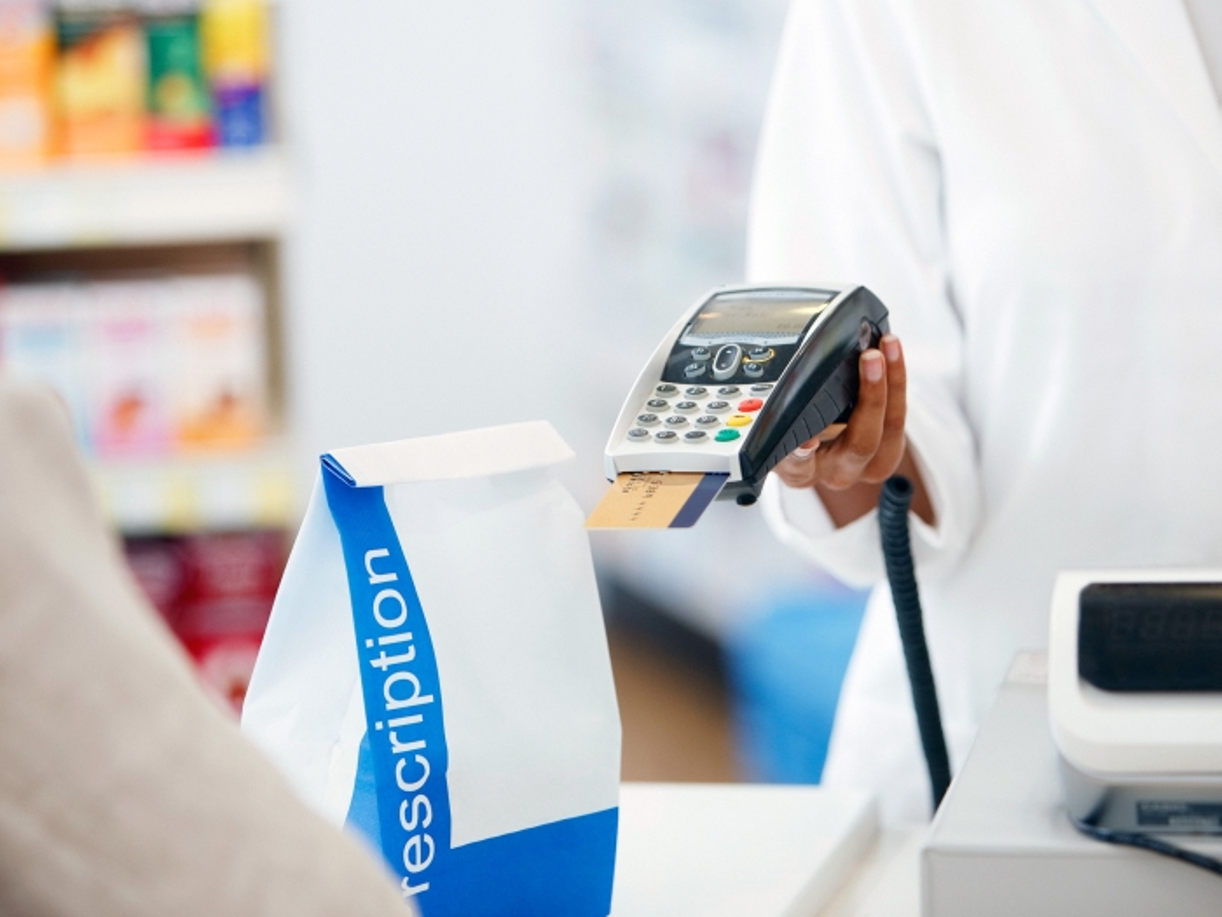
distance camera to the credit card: 107 cm
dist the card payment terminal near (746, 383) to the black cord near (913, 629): 31 cm
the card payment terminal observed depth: 113 cm
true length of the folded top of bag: 12 cm
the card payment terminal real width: 9 cm
